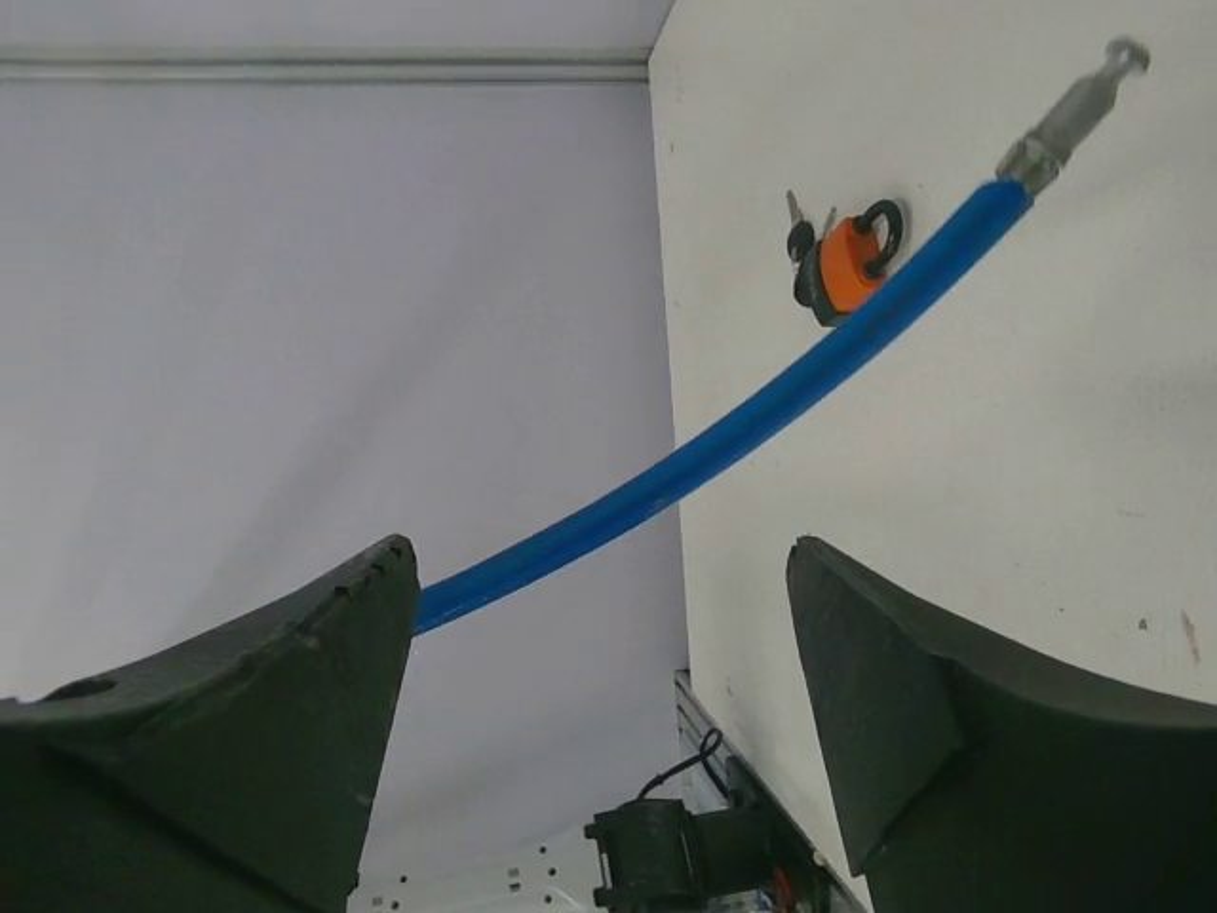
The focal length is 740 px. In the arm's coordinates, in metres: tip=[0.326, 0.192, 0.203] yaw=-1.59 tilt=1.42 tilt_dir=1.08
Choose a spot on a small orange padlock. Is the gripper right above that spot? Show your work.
Small orange padlock: at (843, 267)
Going straight down, the gripper lands: right of the image
Gap right in the image: about -0.233 m
Gap up in the image: about 0.016 m
Image right, in the arm's axes = (cos(yaw), sin(yaw)) = (cos(-1.59), sin(-1.59)) = (-0.019, -1.000)
Image up, in the arm's axes = (-sin(yaw), cos(yaw)) = (1.000, -0.019)
Move = gap right * image right + gap up * image up = -0.233 * (-0.019, -1.000) + 0.016 * (1.000, -0.019) = (0.020, 0.233) m
New position = tip + move = (0.326, 0.192) + (0.020, 0.233) = (0.346, 0.425) m
Distance to move = sqrt(0.020^2 + 0.233^2) = 0.234 m
Lined up (within 0.02 m)? 0.234 >= 0.02, so no
